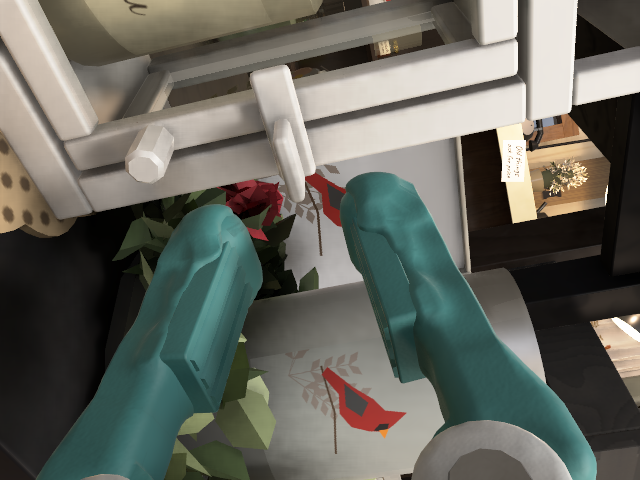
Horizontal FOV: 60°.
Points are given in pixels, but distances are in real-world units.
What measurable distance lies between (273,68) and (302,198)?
3.2cm

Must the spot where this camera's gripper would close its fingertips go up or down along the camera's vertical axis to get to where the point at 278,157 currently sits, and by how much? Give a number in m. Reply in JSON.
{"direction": "up", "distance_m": 0.018}

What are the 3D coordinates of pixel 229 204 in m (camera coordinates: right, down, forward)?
(-0.036, -0.014, 0.222)

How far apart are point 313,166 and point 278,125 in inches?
0.70

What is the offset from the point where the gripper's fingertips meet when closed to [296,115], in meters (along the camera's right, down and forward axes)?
(-0.001, -0.030, 0.017)

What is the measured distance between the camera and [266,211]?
0.730 ft

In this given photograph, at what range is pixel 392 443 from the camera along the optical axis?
0.649 feet

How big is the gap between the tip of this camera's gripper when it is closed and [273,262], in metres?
0.178

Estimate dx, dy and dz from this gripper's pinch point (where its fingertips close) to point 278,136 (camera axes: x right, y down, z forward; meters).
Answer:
(-0.005, -0.023, 0.008)

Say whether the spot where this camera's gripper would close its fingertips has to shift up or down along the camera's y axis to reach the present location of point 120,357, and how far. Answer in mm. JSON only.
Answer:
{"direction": "down", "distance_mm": 22}

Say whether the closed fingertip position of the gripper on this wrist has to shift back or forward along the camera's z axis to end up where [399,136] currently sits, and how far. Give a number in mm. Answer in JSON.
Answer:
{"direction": "forward", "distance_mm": 27}

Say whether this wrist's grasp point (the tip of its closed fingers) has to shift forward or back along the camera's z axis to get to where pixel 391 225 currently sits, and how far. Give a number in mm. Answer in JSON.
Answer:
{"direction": "back", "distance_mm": 20}

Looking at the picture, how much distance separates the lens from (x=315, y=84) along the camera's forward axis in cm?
14.2

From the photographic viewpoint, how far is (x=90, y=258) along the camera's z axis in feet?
0.609

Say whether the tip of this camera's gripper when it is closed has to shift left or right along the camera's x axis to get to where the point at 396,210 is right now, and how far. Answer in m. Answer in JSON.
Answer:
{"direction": "right", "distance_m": 0.019}

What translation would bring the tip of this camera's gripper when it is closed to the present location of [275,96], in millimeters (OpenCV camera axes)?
(-6, -34, 13)

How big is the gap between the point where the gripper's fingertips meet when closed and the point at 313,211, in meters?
0.201

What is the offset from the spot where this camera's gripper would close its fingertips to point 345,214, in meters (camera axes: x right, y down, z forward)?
(0.010, -0.003, -0.012)

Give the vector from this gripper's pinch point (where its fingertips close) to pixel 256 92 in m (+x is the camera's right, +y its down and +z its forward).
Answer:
(-0.011, -0.035, 0.013)

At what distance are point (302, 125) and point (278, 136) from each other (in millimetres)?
13
